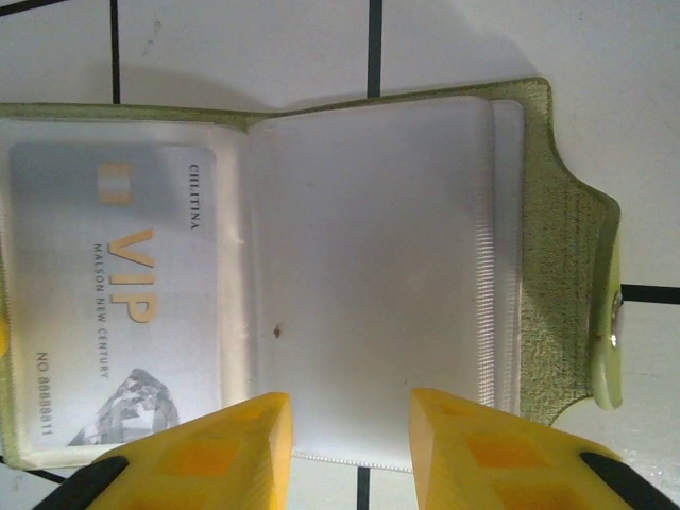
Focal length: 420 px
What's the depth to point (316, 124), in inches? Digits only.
4.4

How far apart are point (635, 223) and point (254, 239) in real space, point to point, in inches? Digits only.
3.8

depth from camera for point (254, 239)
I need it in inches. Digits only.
4.7

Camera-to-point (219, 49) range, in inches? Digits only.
5.3

